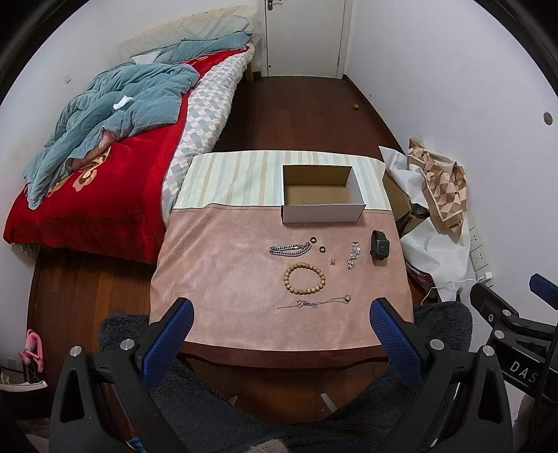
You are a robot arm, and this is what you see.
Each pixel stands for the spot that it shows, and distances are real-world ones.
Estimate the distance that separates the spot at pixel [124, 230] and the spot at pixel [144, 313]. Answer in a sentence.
The straight-line distance between the spot at pixel [124, 230] and the spot at pixel [144, 313] is 450 millimeters.

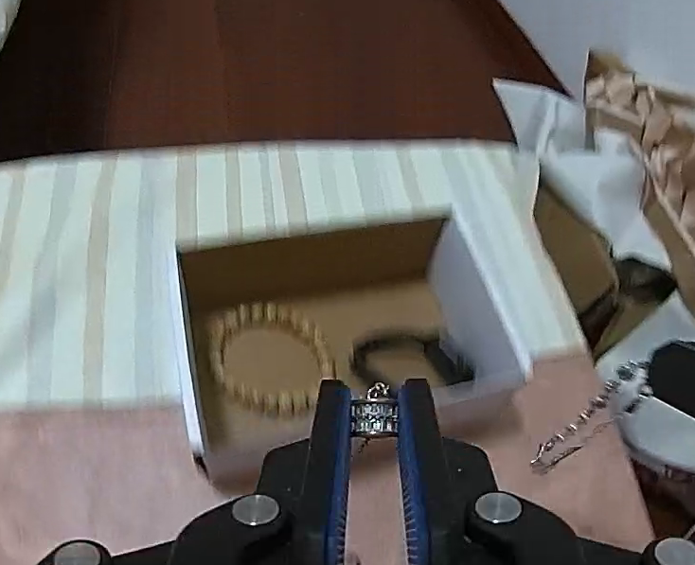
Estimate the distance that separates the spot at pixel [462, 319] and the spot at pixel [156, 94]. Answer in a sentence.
The straight-line distance between the spot at pixel [462, 319] and the spot at pixel [156, 94] is 1004 millimeters.

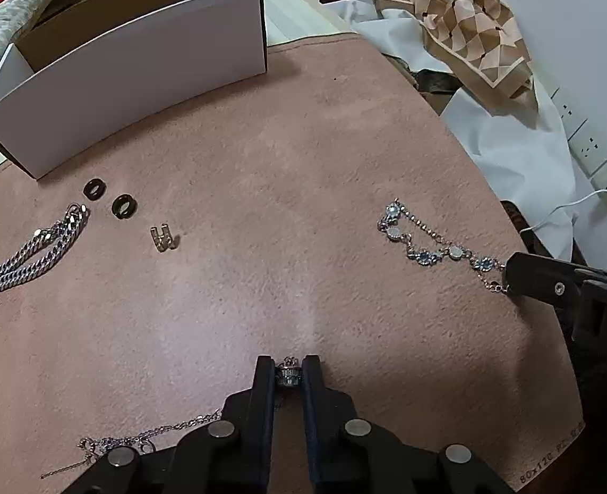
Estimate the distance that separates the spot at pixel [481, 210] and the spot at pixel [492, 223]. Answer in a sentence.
The straight-line distance between the spot at pixel [481, 210] and the spot at pixel [492, 223] is 9 millimeters.

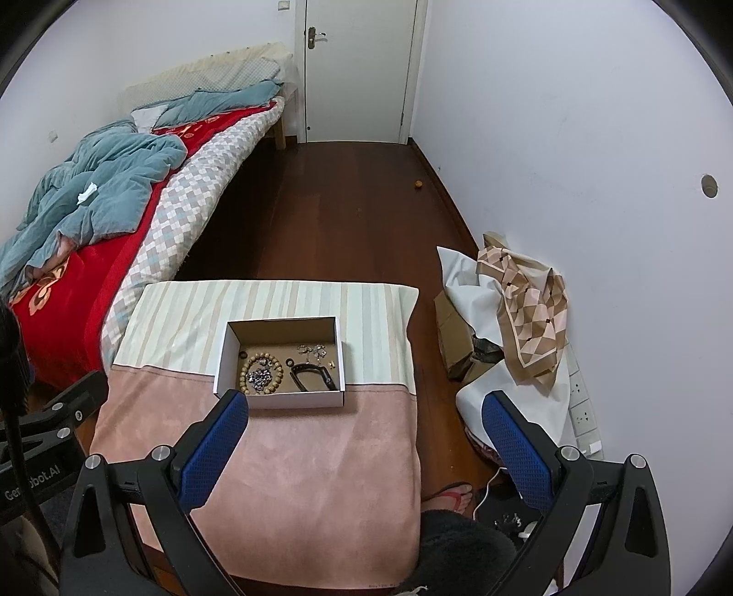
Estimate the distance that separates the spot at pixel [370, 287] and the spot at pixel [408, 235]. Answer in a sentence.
The straight-line distance between the spot at pixel [370, 287] and the spot at pixel [408, 235] is 918 millimeters.

